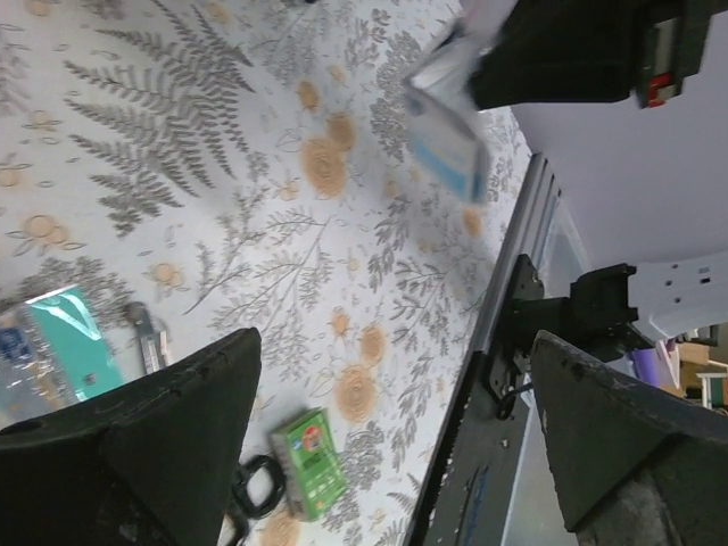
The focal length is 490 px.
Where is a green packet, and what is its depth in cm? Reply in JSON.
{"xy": [304, 444], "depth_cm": 29.9}
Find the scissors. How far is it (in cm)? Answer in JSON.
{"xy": [243, 511], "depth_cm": 27.5}
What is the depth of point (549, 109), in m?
0.699
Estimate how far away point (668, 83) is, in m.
0.209
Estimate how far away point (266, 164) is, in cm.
32.9
